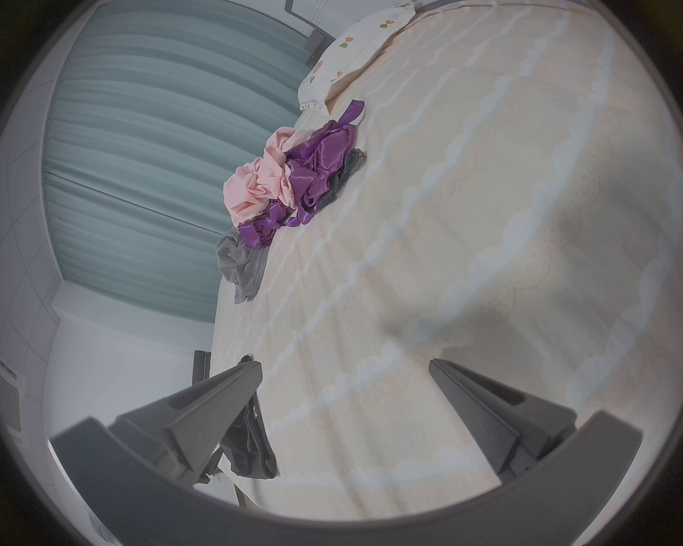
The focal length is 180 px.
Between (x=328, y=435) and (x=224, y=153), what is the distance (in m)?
1.618

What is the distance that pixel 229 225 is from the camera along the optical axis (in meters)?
1.474

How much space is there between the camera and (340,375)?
0.476ft

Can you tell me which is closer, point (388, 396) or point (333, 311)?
point (388, 396)

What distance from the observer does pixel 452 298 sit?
3.76 inches

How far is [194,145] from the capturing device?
93.0 centimetres

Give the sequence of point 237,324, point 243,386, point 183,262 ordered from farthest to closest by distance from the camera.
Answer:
point 183,262, point 237,324, point 243,386

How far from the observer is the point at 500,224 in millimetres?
81

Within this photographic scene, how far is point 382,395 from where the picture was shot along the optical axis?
0.111 metres

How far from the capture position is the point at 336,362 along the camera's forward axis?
0.501 ft

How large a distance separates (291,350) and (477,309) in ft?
0.671

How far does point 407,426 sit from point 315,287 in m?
0.159

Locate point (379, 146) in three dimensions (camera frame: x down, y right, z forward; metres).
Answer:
(-0.143, 0.043, 0.181)

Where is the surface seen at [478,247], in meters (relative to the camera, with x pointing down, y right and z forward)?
(-0.014, 0.078, 0.089)

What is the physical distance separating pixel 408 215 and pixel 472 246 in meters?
0.056

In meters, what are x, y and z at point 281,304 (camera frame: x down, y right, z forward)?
(0.048, -0.091, 0.273)

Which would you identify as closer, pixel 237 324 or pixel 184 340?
pixel 237 324

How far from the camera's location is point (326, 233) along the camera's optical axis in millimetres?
223

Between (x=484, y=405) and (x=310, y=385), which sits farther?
(x=310, y=385)

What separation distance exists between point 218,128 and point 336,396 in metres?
1.597

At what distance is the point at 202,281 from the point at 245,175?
2068 millimetres

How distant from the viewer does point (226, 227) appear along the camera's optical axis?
1477 millimetres

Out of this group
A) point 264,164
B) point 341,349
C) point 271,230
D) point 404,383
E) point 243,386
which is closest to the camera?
point 243,386
